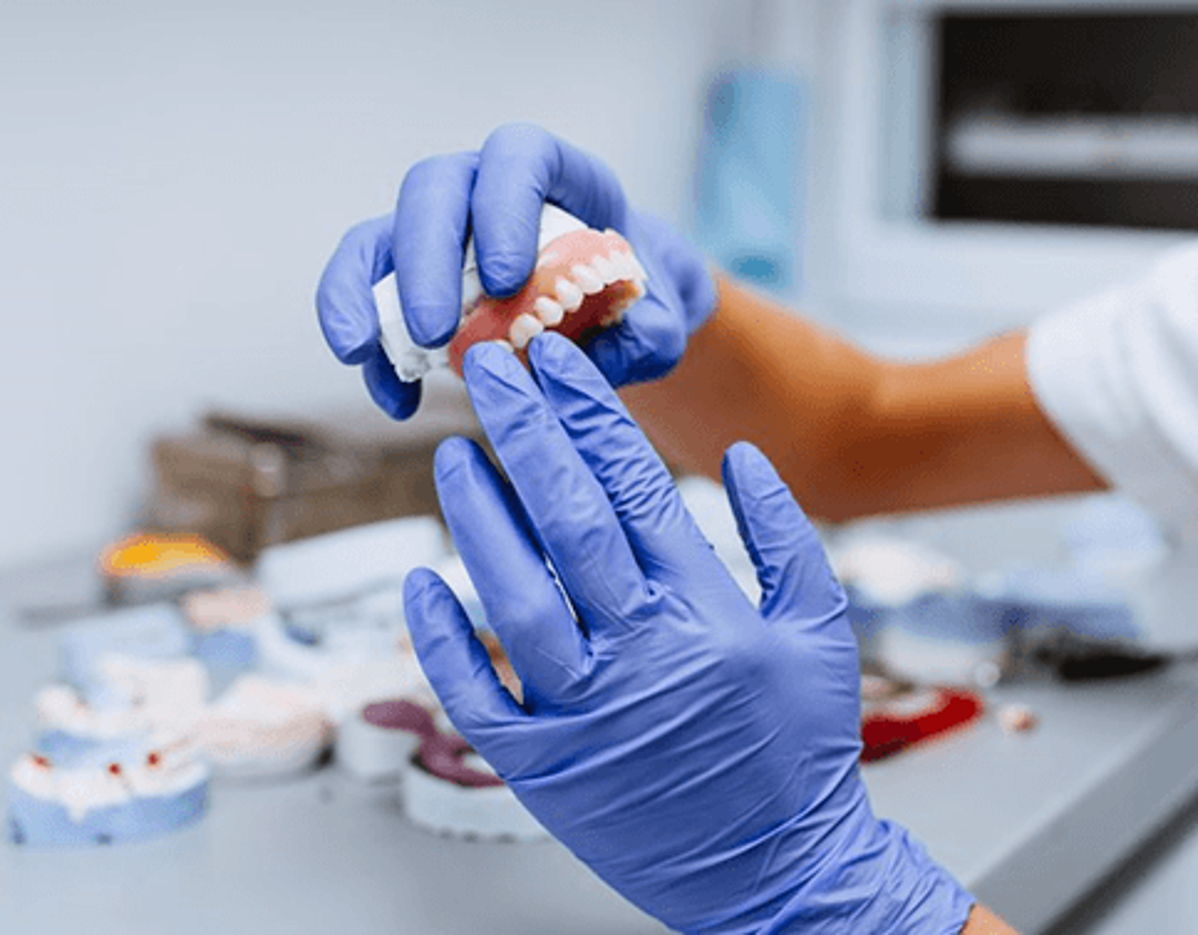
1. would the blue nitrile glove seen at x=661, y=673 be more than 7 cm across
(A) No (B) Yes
B
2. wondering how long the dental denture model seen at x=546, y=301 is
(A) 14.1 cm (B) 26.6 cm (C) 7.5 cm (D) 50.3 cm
C
